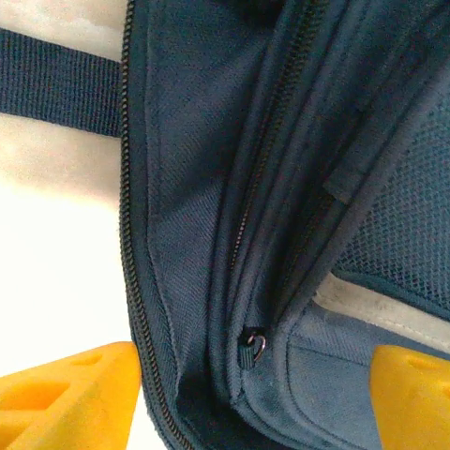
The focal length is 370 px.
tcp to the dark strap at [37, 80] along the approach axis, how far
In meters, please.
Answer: Looking down the gripper's axis, the fingertips are behind the dark strap at [37, 80] by 0.056 meters.
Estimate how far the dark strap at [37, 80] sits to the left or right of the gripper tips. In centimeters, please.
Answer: Lining my fingers up with the dark strap at [37, 80] takes a sideways move of 7.0 centimeters to the left.
